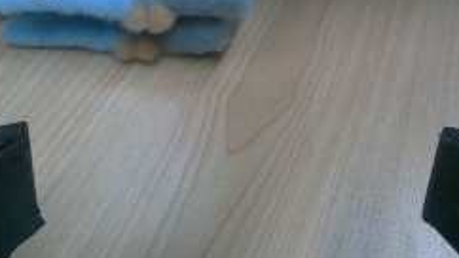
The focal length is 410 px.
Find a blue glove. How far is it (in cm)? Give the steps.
Pixel: (198, 36)
Endpoints: (4, 35), (228, 41)
Apparent span = √((228 - 4)² + (41 - 35)²) = 224 px
Physical span ≈ 9.9 cm
Depth = focal length × physical span / apparent span = 410 × 9.9 / 224 = 18.1 cm
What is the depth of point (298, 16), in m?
0.19
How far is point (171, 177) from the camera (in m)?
0.14
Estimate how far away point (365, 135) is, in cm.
14.2
